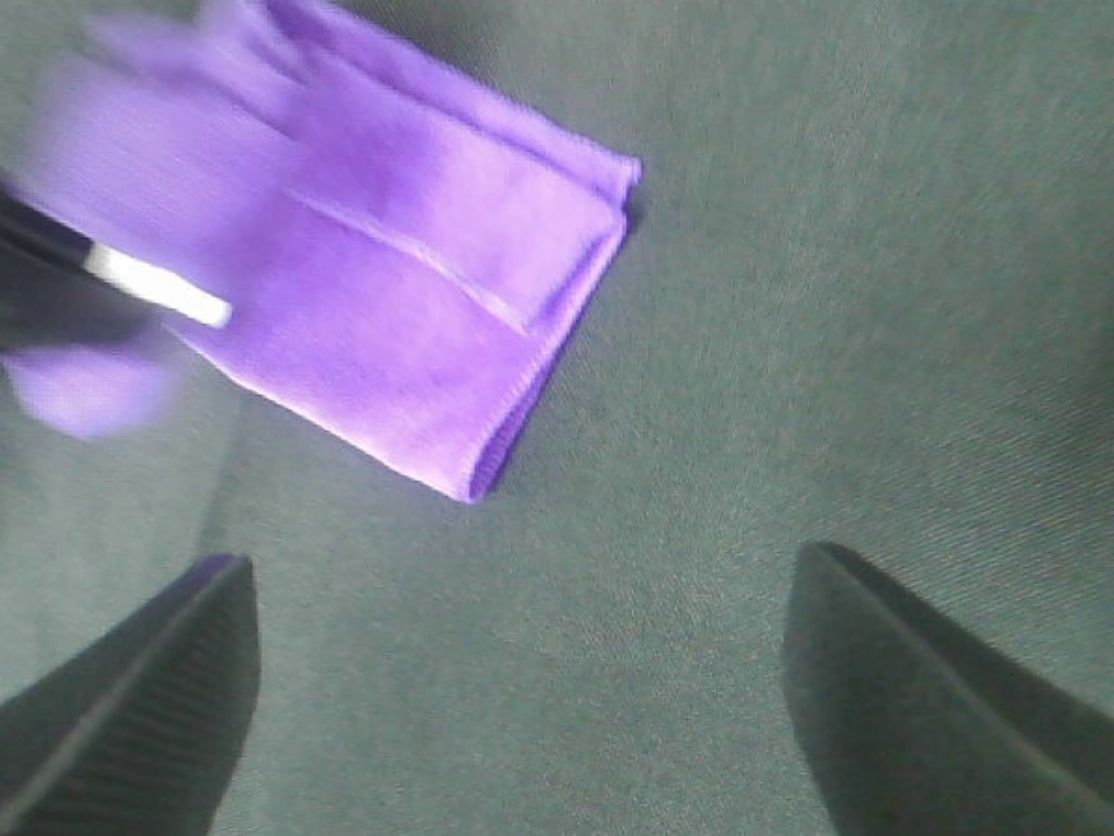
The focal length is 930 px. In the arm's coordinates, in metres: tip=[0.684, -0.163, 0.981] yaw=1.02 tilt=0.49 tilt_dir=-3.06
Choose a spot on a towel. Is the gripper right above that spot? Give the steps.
Towel: at (369, 277)
Spot straight below the gripper: (694, 478)
Error right in the image ~ -0.128 m
Error up in the image ~ 0.077 m
Image right, in the arm's axes = (cos(yaw), sin(yaw)) = (cos(1.02), sin(1.02)) = (0.523, 0.852)
Image up, in the arm's axes = (-sin(yaw), cos(yaw)) = (-0.852, 0.523)
Move = error right * image right + error up * image up = -0.128 * (0.523, 0.852) + 0.077 * (-0.852, 0.523) = (-0.133, -0.069) m
Goal = tip + move = (0.684, -0.163) + (-0.133, -0.069) = (0.551, -0.232) m
Length of the move = sqrt((-0.133)**2 + (-0.069)**2) = 0.150 m
Lined up (within 0.02 m)? 0.150 >= 0.02, so no
